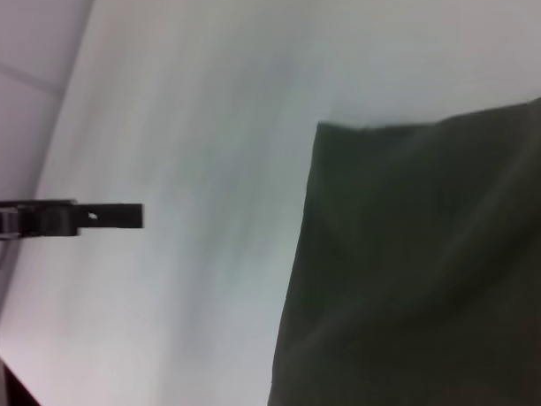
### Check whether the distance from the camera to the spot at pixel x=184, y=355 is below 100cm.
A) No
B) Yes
B

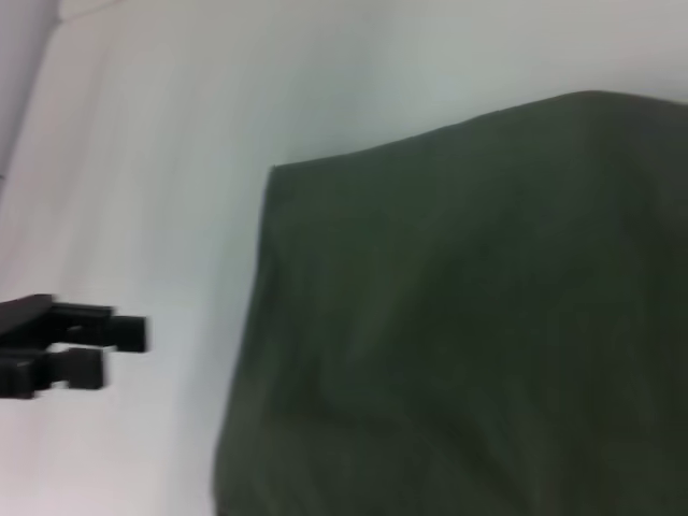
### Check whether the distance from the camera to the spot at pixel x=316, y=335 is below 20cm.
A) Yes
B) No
B

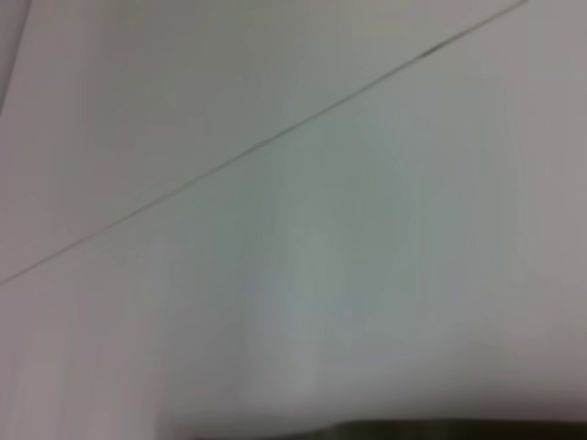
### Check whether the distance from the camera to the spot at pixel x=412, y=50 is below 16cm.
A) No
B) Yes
A

